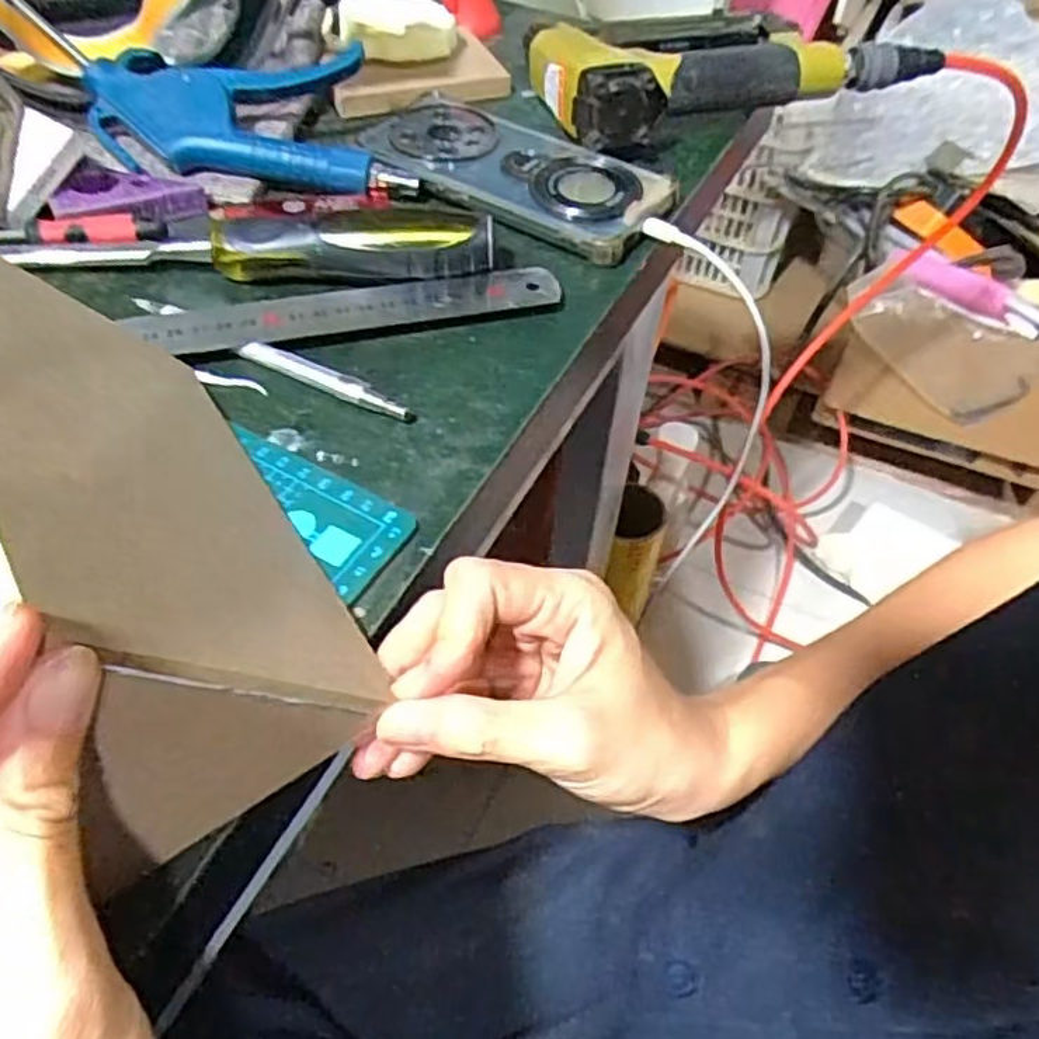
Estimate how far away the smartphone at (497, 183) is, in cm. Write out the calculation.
Opposite edges: (362, 130), (641, 230)
Physical span across the view ≈ 15.8 cm
Span in pixels = √((641 - 362)² + (230 - 130)²) = 296 px
Focal length ≈ 850 px
Depth = focal length × physical span / span in pixels = 850 × 15.8 / 296 = 45.4 cm
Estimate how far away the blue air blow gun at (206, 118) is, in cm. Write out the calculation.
Opposite edges: (82, 77), (361, 66)
Physical span across the view ≈ 14.5 cm
Span in pixels = √((361 - 82)² + (77 - 66)²) = 279 px
Depth = focal length × physical span / span in pixels = 850 × 14.5 / 279 = 44.2 cm
